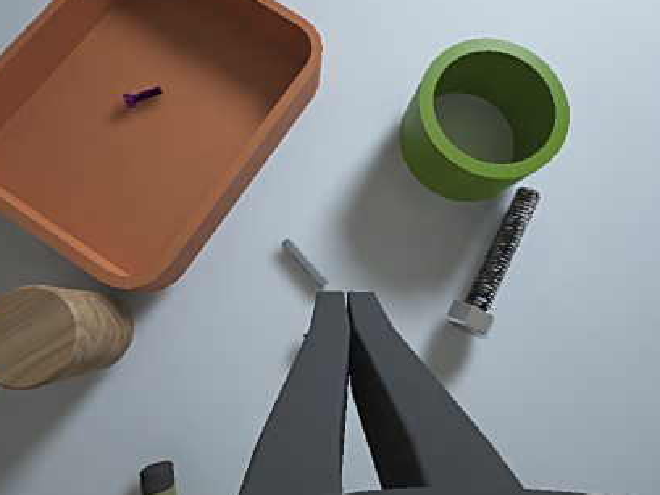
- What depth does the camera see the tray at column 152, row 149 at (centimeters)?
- Around 26.6 centimeters.
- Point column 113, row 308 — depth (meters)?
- The camera is 0.228 meters from point column 113, row 308.
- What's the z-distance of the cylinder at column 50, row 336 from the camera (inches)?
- About 7.2 inches from the camera.
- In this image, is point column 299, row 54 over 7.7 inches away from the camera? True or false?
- True.
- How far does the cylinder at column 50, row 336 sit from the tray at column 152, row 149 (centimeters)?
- It's about 13.8 centimeters.
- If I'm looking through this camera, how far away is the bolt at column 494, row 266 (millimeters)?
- Depth: 256 millimeters.
